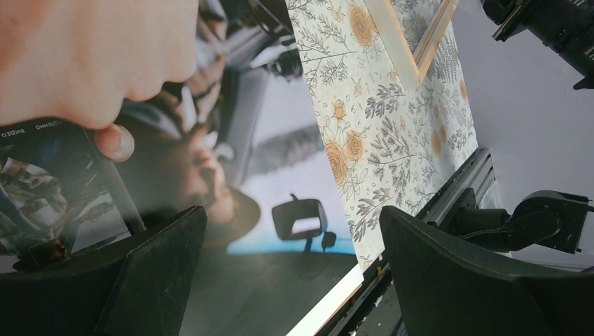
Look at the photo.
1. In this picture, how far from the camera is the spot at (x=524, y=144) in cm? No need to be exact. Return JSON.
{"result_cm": 64}
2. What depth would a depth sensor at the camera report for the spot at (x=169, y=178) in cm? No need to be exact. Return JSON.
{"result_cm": 16}
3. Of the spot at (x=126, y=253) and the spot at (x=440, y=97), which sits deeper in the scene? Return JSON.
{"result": "spot at (x=440, y=97)"}
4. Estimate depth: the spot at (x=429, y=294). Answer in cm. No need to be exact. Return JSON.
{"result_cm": 10}
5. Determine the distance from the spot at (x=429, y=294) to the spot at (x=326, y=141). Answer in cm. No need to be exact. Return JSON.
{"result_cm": 18}
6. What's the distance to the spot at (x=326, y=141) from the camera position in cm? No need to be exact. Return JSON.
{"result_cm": 27}
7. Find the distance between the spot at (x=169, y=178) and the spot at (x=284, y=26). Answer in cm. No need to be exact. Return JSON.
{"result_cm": 15}
